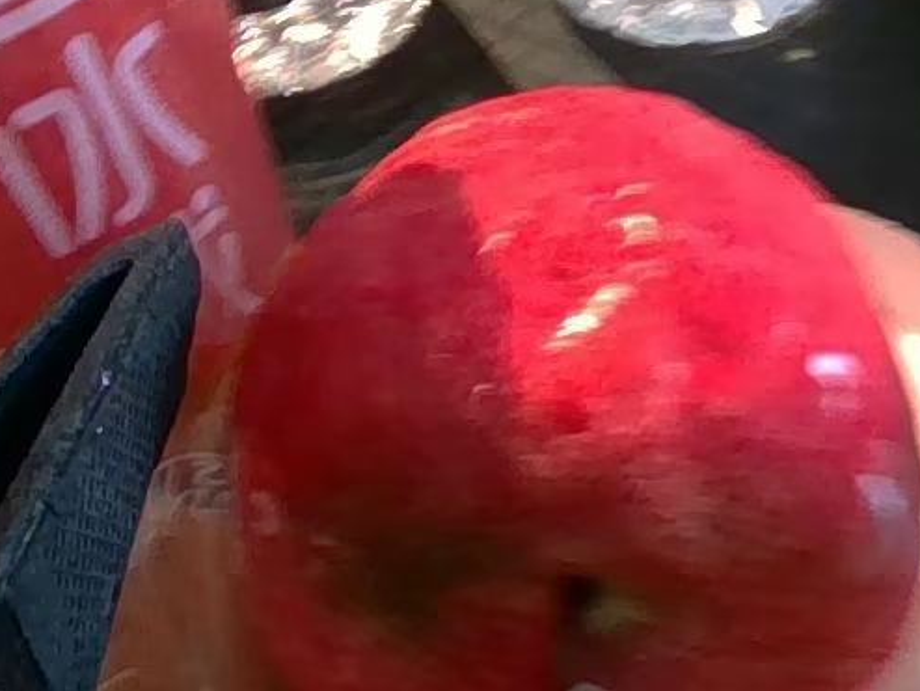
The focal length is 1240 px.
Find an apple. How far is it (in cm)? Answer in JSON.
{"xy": [578, 483], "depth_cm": 10.7}
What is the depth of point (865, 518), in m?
0.112
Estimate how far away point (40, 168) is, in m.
0.144
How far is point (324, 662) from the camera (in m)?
0.122
